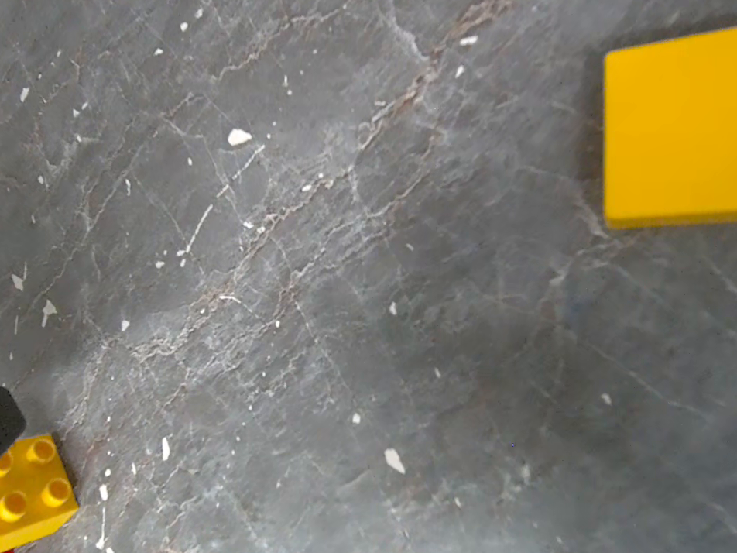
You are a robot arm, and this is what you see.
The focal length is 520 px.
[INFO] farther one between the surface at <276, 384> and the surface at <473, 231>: the surface at <276, 384>
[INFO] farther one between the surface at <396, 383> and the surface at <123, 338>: the surface at <123, 338>
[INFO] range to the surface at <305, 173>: 0.158m
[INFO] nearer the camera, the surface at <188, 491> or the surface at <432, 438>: the surface at <432, 438>
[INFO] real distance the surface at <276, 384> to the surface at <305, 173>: 0.061m
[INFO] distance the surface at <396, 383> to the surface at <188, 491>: 0.085m
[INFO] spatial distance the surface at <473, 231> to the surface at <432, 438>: 0.051m
